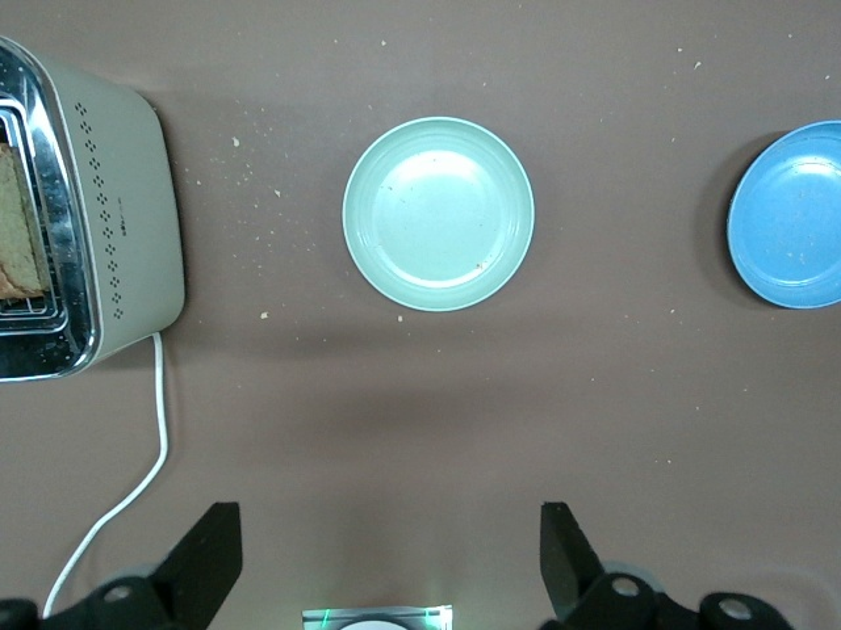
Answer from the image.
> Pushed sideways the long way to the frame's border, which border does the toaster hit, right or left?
Right.
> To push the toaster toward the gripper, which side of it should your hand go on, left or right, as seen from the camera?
Left.
